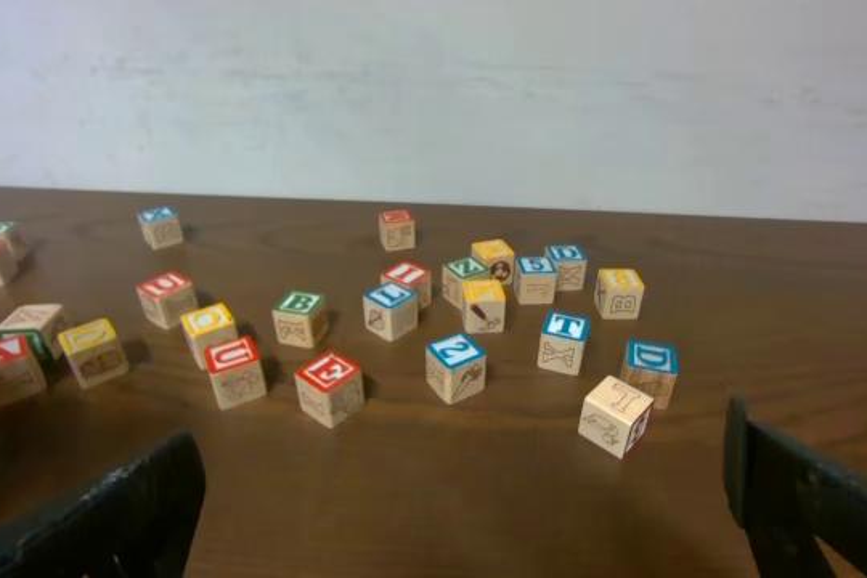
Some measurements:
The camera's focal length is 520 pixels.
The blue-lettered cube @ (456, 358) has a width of 4.1 centimetres.
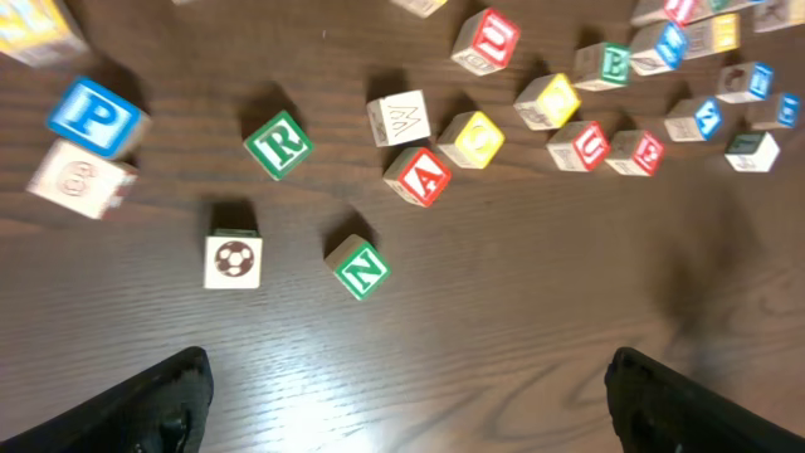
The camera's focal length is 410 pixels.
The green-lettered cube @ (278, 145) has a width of 3.0 centimetres.
